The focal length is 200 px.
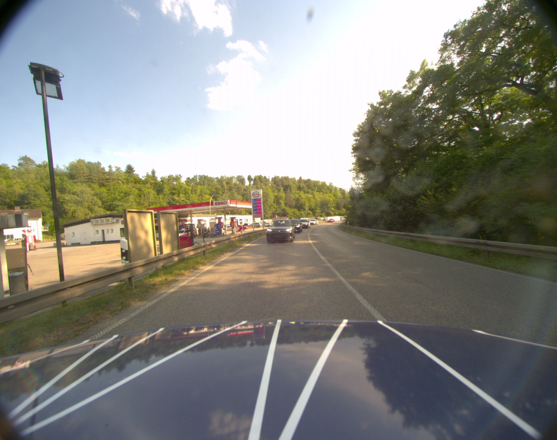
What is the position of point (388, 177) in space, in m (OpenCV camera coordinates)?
(13.45, -5.48, 24.19)

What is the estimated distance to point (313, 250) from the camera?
10.2 metres

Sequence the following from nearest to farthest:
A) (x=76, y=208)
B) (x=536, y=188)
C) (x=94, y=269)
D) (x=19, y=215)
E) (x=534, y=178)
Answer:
(x=534, y=178) < (x=536, y=188) < (x=94, y=269) < (x=19, y=215) < (x=76, y=208)

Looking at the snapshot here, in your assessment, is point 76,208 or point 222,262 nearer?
point 222,262

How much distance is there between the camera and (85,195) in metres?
62.0

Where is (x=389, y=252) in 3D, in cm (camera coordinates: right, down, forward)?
(535, 145, 948)

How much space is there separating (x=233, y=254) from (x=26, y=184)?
107 m

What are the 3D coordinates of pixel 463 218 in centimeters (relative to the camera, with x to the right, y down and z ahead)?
(914, -17, 973)

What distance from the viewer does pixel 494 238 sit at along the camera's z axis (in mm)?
7855

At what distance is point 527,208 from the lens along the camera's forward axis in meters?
6.67

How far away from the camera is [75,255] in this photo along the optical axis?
18.3 meters

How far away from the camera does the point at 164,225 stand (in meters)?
7.60

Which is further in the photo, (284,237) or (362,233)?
(362,233)

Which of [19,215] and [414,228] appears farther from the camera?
[19,215]

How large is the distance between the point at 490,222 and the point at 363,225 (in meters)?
13.6

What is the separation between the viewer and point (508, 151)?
527 inches

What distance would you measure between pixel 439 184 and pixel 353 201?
16934 mm

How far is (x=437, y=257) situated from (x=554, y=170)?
4642 mm

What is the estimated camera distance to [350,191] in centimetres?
3228

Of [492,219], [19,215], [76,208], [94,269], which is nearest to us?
[492,219]

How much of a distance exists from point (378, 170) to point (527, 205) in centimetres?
2071

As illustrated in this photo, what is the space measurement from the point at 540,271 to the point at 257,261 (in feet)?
26.9

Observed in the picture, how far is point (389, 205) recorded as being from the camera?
15.5 meters
